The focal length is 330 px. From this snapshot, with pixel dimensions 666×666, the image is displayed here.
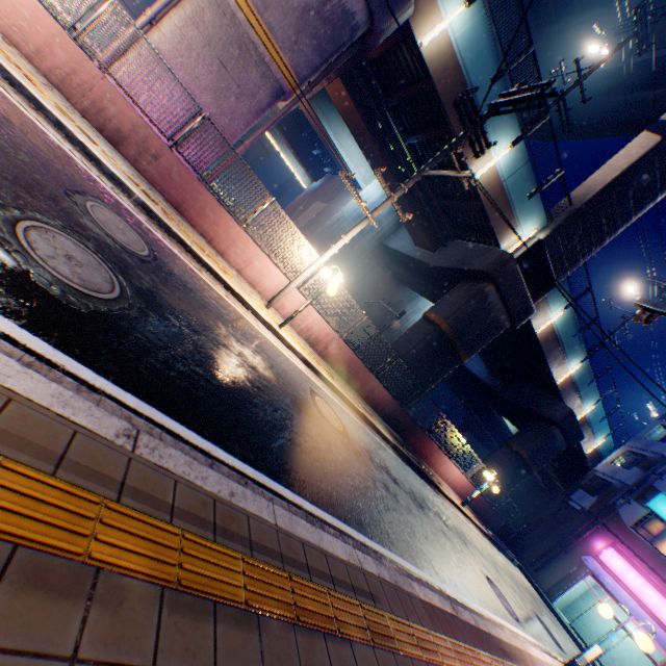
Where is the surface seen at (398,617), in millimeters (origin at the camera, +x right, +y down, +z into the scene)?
(668, 2921, 3418)

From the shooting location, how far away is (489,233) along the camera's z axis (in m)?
15.8

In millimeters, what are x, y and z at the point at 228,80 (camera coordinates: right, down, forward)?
(-2947, -7110, 9383)

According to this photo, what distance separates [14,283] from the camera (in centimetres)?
260

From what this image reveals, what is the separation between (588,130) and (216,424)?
32.4 meters

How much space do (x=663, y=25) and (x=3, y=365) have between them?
97.0ft

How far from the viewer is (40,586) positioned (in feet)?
4.24

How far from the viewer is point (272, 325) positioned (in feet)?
29.7

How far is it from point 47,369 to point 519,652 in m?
9.06

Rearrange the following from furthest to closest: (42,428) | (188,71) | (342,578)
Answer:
(188,71), (342,578), (42,428)

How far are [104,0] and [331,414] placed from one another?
53.7 metres

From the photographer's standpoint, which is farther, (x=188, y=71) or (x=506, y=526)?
(x=506, y=526)

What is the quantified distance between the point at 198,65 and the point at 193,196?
3631mm

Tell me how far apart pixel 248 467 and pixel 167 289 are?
10.3 ft

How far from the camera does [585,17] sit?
801 inches

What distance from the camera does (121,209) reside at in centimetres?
603

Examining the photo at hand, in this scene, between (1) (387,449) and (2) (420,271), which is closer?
(1) (387,449)

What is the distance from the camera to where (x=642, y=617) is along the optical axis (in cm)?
1778

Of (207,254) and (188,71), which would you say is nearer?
(207,254)

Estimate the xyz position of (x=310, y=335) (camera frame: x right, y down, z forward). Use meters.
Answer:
(-0.79, 0.09, 11.80)

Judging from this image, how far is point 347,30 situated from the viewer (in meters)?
9.70

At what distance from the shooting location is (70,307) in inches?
116

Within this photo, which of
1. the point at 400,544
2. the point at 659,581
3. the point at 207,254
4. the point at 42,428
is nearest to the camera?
the point at 42,428
